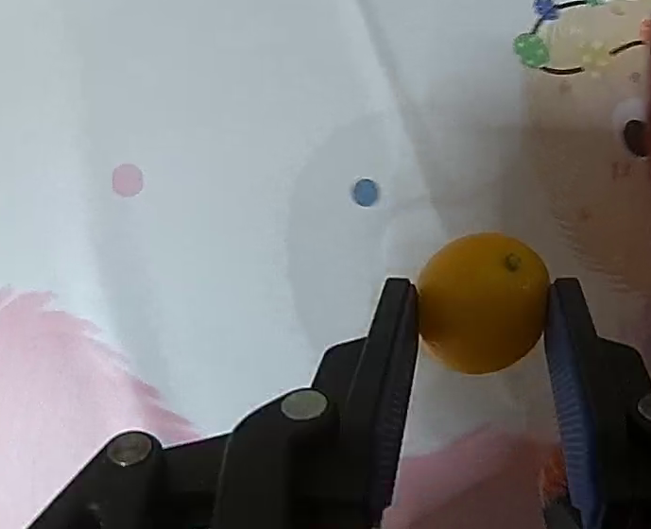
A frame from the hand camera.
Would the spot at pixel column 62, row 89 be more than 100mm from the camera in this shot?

Yes.

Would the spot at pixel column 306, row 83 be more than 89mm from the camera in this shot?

Yes.

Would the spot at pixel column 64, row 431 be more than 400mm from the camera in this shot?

No.

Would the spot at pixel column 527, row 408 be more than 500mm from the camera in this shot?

No.

